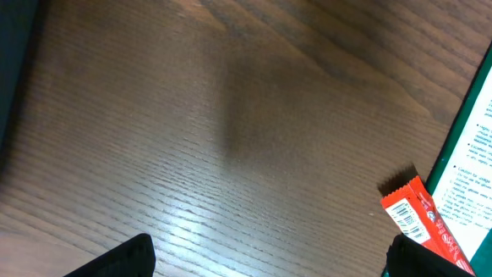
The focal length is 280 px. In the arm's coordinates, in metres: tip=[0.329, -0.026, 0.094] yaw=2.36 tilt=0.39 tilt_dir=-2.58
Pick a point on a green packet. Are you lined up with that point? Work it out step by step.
Green packet: at (482, 183)
Spot straight below the gripper: (255, 189)
Offset right in the image ≈ 0.163 m
Offset up in the image ≈ 0.006 m
Image right, in the arm's axes = (cos(yaw), sin(yaw)) = (cos(2.36), sin(2.36)) = (-0.710, 0.704)
Image up, in the arm's axes = (-sin(yaw), cos(yaw)) = (-0.704, -0.710)
Move = offset right · image right + offset up · image up = 0.163 · (-0.710, 0.704) + 0.006 · (-0.704, -0.710) = (-0.120, 0.110) m
Target = tip + move = (0.329, -0.026) + (-0.120, 0.110) = (0.209, 0.084) m
Distance to move = √((-0.120)² + 0.110²) = 0.163 m
Lined up (within 0.02 m)? 0.163 ≥ 0.02, so no
